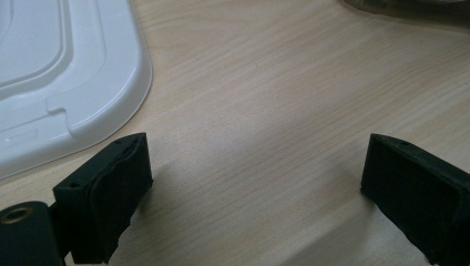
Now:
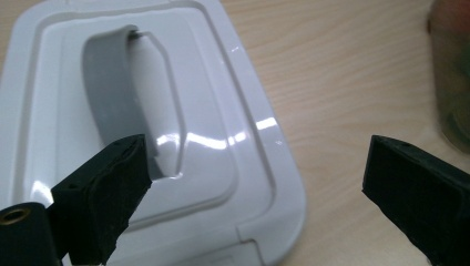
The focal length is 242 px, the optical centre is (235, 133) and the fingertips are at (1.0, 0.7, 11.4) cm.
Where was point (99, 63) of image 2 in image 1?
out of view
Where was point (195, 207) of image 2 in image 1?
[9, 87]
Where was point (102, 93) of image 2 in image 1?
out of view
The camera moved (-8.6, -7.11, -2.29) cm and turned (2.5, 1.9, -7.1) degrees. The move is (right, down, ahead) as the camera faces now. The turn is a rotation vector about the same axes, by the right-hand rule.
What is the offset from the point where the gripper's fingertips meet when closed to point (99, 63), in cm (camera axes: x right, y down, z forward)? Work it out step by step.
Same point in image 1: out of view, so can't triangulate
Depth by eye ≈ 12.9 cm
Right of the camera = (x − centre x) × depth ÷ focal length = (99 − 235) × 12.9 ÷ 242 = -7.2 cm
Down from the camera = (y − centre y) × depth ÷ focal length = (63 − 133) × 12.9 ÷ 242 = -3.7 cm
Offset = (right, down, depth) − fingertips = (-7.2, -3.7, 12.9) − (1.0, 0.7, 11.4) = (-8.2, -4.4, 1.5) cm
Is that point where the fingertips would close? no
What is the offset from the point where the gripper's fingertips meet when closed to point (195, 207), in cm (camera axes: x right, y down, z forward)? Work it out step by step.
Same point in image 1: (9, 87)
Lens distortion: small
Corrected for the turn = (9, 87) rotated by (-2.5, -1.9, 7.1) degrees = (3, 68)
Shift in x = 3 − 195 = -192 px
Pixels from centre = 3 − 235 = -232 px
Depth = (focal length × move right − pixels from centre × move ahead) ÷ shift = (242 × (-8.6) − (-232) × (-2.29)) ÷ (-192) = (-2081.2 − 531.28) ÷ (-192) = -2612.48 ÷ (-192) = 13.6 cm
Right of the camera = (x − centre x) × depth ÷ focal length = (195 − 235) × 13.6 ÷ 242 = -2.2 cm
Down from the camera = (y − centre y) × depth ÷ focal length = (207 − 133) × 13.6 ÷ 242 = 4.2 cm
Offset = (right, down, depth) − fingertips = (-2.2, 4.2, 13.6) − (1.0, 0.7, 11.4) = (-3.2, 3.5, 2.2) cm
Is that point where the fingertips would close? no
